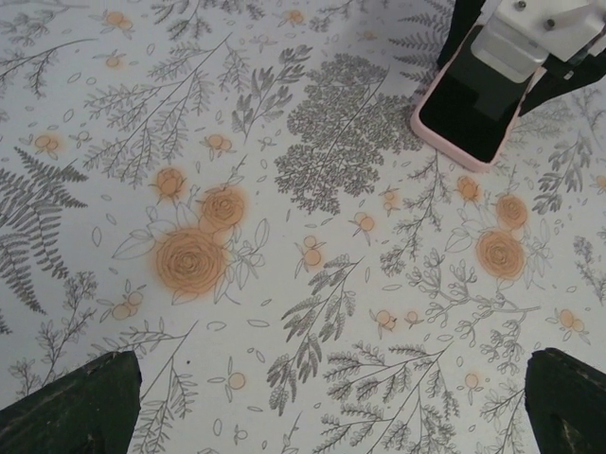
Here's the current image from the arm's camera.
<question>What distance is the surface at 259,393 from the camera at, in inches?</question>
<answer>9.3in</answer>
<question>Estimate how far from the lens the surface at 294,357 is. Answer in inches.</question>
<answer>9.7in</answer>
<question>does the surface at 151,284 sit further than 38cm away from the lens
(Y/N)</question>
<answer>N</answer>
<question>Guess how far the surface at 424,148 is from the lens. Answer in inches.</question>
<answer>12.7in</answer>
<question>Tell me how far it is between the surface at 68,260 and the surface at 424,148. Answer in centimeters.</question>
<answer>26.0cm</answer>
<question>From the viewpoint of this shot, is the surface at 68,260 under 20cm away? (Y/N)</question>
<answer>N</answer>
